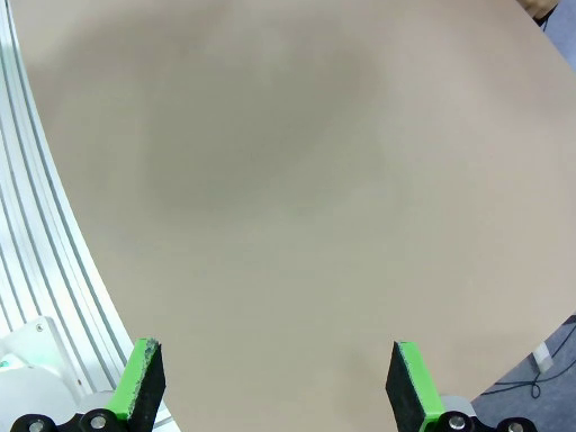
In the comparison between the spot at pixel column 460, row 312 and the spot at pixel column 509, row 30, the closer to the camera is the spot at pixel column 460, row 312.
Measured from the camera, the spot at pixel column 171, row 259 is 35 centimeters away.
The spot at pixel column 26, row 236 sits 50 centimeters from the camera.
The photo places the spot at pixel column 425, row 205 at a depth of 37 centimeters.
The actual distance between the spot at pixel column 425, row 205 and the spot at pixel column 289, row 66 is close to 19 centimeters.
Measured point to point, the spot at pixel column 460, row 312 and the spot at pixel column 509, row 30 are 35 centimeters apart.
